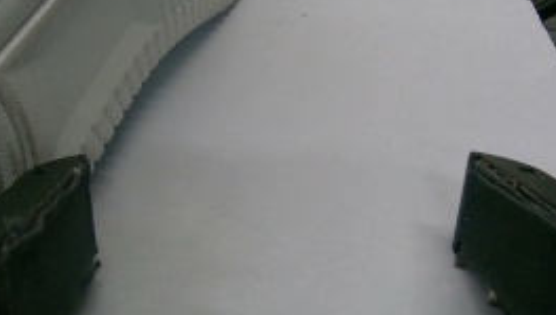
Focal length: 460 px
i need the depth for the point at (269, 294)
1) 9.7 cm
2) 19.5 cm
1) 9.7 cm
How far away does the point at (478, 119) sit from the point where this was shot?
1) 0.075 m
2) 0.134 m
2) 0.134 m
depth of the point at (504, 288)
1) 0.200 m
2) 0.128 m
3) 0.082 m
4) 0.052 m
3) 0.082 m
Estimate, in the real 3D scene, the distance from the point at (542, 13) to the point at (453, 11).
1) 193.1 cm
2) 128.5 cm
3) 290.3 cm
2) 128.5 cm
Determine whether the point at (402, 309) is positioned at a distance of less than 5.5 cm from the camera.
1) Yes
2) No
2) No
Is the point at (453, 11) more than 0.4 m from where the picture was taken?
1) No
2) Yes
1) No
